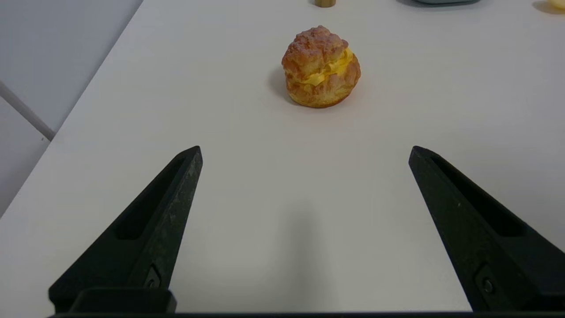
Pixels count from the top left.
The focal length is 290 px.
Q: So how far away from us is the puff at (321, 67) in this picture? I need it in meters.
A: Somewhere near 0.262 meters.
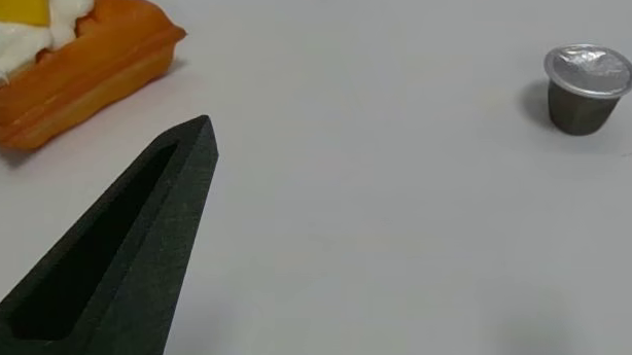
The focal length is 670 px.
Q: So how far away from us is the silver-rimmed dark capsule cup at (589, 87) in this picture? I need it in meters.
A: Somewhere near 0.255 meters.
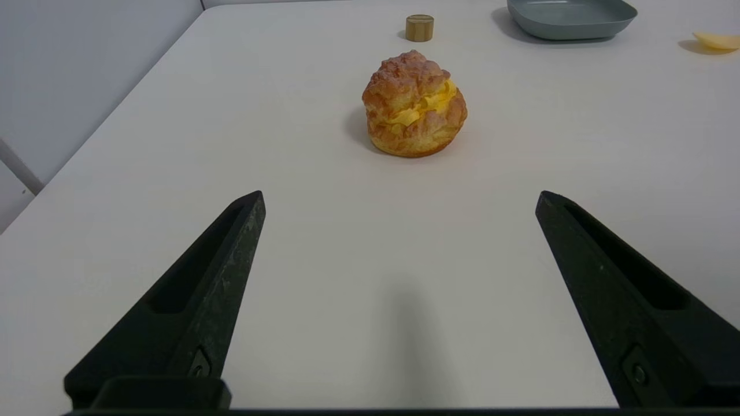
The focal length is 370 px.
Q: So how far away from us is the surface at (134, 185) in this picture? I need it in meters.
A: Somewhere near 0.268 meters.
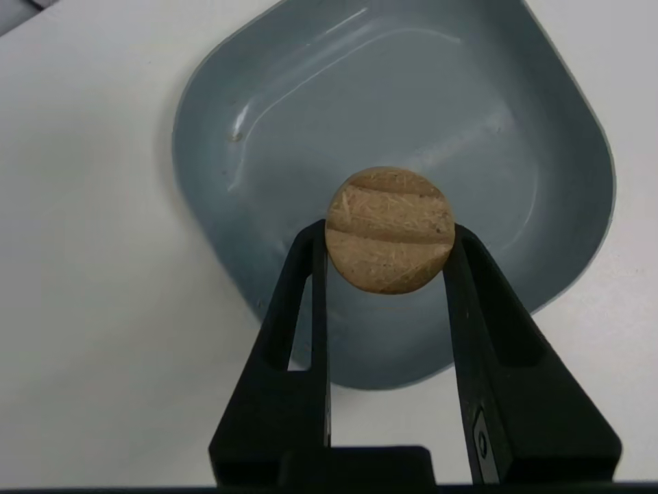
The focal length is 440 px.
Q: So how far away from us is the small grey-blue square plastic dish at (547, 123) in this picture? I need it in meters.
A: Somewhere near 0.168 meters.
